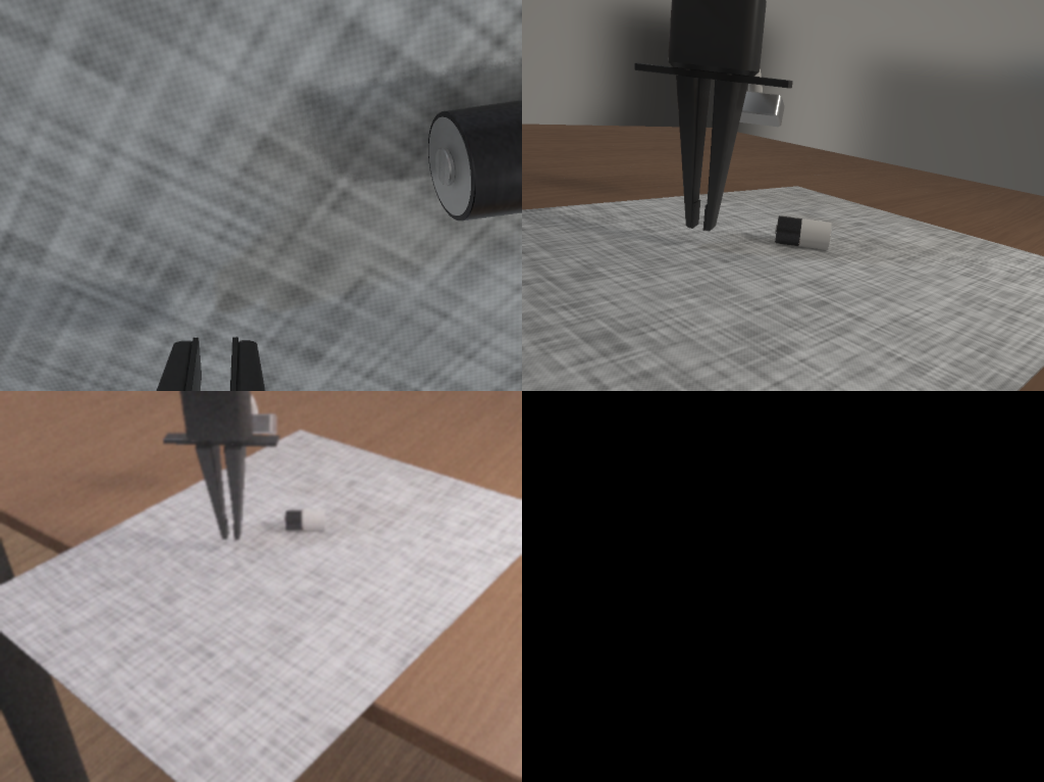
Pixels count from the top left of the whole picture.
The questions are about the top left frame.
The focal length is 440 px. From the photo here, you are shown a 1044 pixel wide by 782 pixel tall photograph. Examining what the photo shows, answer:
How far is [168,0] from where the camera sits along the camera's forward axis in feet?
0.31

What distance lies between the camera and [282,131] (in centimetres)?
11.2

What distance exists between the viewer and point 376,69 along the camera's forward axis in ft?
0.34

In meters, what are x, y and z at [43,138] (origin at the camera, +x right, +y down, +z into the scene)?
(-0.056, -0.015, 0.111)

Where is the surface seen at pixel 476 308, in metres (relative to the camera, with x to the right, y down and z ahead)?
(0.069, 0.036, 0.144)

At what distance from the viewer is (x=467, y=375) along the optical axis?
15.9 cm

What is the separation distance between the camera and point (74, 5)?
0.10m

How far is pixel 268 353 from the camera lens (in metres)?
0.15

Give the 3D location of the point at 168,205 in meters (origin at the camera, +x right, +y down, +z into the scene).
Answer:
(-0.025, 0.003, 0.122)

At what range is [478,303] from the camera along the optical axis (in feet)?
0.47

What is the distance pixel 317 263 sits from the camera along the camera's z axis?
5.24 inches

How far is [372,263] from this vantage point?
134 mm
